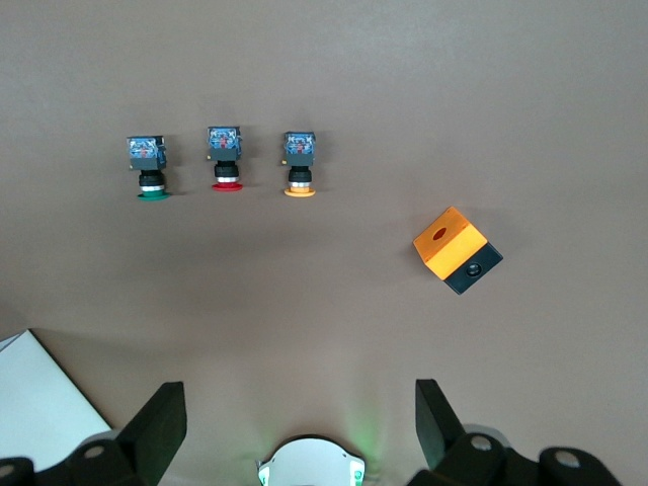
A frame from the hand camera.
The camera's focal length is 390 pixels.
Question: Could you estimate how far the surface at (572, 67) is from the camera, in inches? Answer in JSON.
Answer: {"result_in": 18.0}

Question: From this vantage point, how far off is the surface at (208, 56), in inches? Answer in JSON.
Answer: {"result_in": 17.8}

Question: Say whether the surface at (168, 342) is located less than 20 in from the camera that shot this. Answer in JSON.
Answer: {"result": false}

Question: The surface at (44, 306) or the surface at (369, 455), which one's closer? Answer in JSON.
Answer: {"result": "surface at (44, 306)"}

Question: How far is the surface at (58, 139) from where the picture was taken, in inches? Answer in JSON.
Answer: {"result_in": 19.2}

